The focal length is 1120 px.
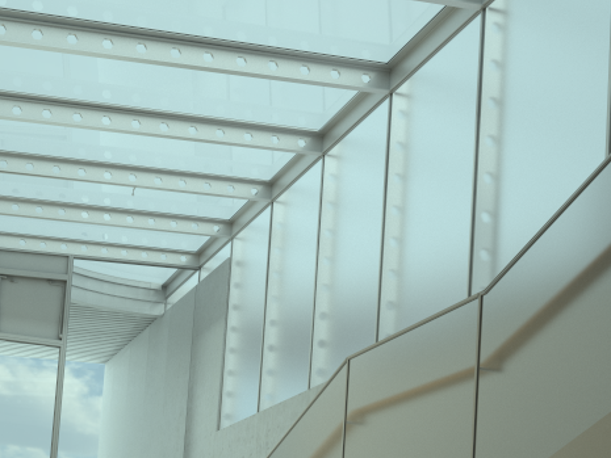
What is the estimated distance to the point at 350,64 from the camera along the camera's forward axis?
10883 mm

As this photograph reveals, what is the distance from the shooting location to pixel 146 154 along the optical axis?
13108mm

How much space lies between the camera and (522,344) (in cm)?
470

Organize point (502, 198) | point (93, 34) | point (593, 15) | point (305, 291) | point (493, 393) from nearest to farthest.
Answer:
point (493, 393)
point (593, 15)
point (502, 198)
point (93, 34)
point (305, 291)

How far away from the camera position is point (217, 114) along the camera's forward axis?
39.5 feet

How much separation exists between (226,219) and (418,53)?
18.5 feet

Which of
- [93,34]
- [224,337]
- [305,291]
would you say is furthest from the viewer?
[224,337]

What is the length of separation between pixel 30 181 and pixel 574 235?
1050 cm

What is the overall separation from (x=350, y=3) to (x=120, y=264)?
788 centimetres

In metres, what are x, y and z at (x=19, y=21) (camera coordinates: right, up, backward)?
(-2.42, 1.70, -9.90)

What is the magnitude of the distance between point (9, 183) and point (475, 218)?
7.18 metres

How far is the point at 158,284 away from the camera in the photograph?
16.8m

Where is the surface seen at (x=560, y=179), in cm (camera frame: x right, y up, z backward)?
(167, 29, -782)

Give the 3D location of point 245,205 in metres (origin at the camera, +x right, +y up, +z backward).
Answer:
(-0.79, 0.28, -14.89)

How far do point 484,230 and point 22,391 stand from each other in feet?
29.7

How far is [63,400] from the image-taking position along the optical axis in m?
15.8

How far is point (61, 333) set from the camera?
16.1 metres

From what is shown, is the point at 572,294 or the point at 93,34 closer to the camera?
the point at 572,294

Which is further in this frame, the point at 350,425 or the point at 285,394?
the point at 285,394

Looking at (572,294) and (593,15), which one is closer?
(572,294)

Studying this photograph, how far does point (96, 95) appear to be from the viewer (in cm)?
1151

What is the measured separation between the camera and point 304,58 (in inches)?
423

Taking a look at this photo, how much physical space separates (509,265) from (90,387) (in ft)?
39.2
